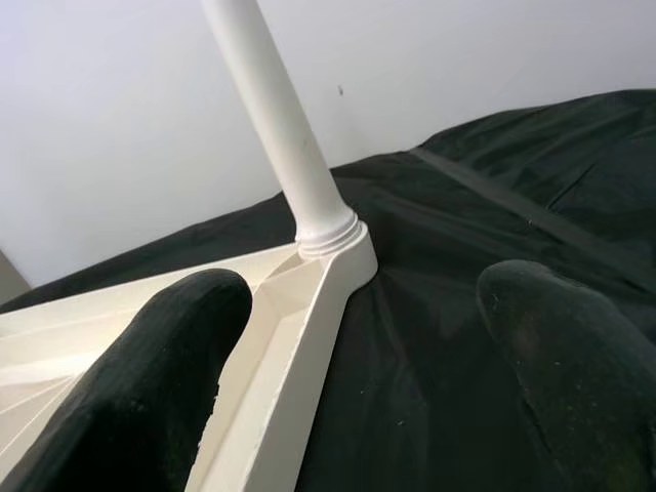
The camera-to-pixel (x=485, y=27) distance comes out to 46.7 centimeters.
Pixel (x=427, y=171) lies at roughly 46.0 centimeters from the camera.
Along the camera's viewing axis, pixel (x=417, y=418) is 19.5 centimeters out.
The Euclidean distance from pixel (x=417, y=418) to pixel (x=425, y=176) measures 30.7 centimeters.
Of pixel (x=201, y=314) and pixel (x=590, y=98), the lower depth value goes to pixel (x=201, y=314).
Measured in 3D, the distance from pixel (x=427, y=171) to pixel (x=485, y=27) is 18.2 centimeters.
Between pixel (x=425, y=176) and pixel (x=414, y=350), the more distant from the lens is pixel (x=425, y=176).
